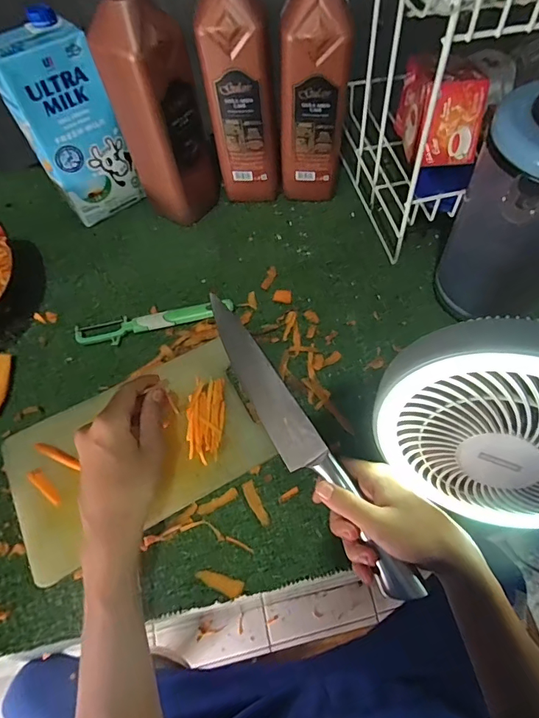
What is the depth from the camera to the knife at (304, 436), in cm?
39.6
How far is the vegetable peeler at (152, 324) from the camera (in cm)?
49.2
